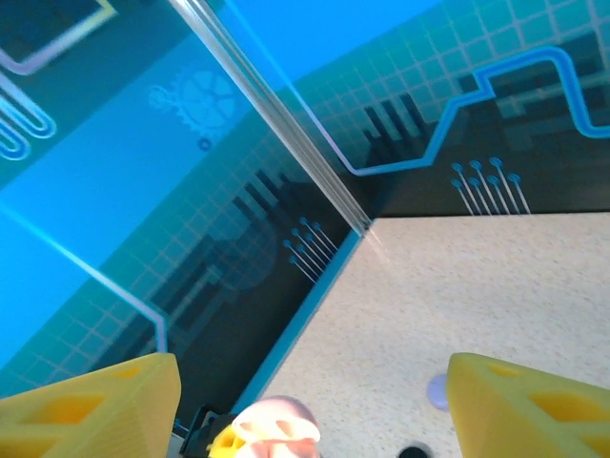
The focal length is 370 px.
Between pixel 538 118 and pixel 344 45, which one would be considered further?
pixel 344 45

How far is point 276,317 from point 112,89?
1.925 ft

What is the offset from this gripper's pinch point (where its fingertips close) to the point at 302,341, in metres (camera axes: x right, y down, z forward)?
(-0.010, 0.204, 0.732)

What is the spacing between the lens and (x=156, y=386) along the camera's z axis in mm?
81

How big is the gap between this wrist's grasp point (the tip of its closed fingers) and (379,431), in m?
0.556

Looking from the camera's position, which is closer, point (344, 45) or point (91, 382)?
point (91, 382)

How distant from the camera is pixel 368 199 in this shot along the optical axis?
958 millimetres

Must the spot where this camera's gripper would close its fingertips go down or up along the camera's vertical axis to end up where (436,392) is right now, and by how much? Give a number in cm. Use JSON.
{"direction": "down", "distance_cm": 19.6}

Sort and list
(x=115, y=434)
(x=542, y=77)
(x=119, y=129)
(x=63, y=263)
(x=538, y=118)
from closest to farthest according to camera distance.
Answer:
(x=115, y=434) → (x=542, y=77) → (x=538, y=118) → (x=63, y=263) → (x=119, y=129)

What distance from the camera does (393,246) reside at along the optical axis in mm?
859

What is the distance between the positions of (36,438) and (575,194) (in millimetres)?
731

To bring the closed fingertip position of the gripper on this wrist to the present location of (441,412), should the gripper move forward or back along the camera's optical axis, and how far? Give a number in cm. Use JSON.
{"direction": "forward", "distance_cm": 43.7}

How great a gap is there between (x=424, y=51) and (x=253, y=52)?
1.252 feet

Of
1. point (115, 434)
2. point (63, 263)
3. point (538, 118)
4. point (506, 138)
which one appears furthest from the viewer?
point (63, 263)

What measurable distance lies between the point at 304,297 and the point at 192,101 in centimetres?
52.1

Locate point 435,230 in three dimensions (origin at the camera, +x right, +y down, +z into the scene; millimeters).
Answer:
(280, -5, 810)

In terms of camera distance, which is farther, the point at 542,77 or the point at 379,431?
the point at 379,431

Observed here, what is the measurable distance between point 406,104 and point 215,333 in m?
0.599

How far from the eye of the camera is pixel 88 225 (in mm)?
661

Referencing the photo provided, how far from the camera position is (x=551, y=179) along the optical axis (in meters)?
0.607

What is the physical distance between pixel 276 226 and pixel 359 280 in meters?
0.231

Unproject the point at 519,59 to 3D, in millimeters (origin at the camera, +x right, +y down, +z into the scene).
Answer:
(290, -235, 501)

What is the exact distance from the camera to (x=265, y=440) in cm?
18.8

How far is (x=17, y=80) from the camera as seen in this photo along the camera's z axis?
596 mm

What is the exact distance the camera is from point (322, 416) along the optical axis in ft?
2.139

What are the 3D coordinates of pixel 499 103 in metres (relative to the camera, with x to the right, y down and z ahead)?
(0.295, -0.197, 0.564)

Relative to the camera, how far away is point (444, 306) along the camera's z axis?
0.654 m
